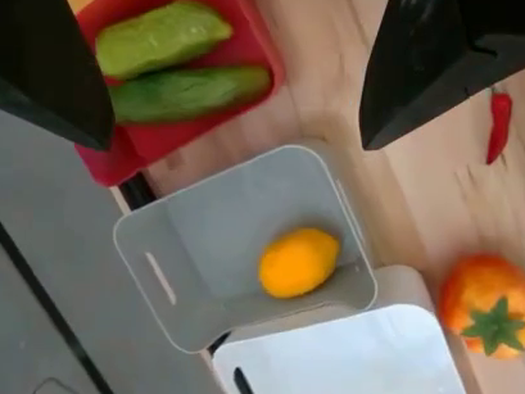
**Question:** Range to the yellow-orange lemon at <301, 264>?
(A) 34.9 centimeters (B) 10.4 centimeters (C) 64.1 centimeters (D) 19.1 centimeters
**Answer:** A

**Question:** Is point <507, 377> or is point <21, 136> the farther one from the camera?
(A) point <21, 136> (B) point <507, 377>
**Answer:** A

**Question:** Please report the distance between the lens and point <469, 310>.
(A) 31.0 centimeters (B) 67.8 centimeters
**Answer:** A

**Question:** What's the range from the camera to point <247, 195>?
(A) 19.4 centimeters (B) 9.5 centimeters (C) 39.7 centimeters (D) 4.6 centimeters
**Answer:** C

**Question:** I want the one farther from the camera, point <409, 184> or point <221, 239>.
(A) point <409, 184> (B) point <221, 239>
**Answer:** B

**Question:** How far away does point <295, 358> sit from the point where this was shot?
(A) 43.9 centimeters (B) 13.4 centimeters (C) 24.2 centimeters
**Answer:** A

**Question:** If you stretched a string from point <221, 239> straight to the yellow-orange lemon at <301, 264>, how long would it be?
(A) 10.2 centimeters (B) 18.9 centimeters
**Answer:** A

